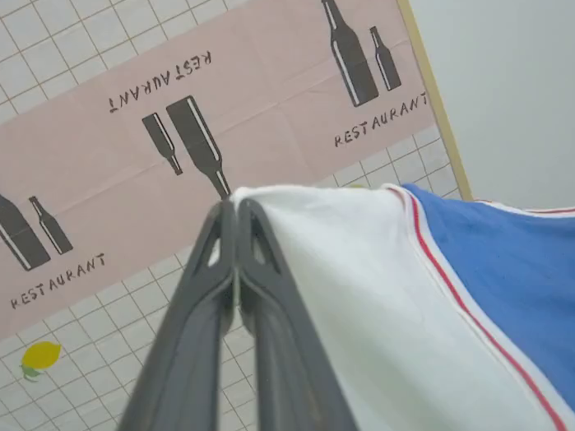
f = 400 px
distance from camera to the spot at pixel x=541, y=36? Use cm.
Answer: About 88.6 cm from the camera.
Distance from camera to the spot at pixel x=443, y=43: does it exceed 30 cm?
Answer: yes
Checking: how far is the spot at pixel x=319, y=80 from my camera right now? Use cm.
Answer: It's 63.3 cm away.
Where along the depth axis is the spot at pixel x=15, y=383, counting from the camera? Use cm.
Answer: It's about 63.2 cm away.
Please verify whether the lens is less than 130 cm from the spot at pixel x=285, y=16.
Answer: yes
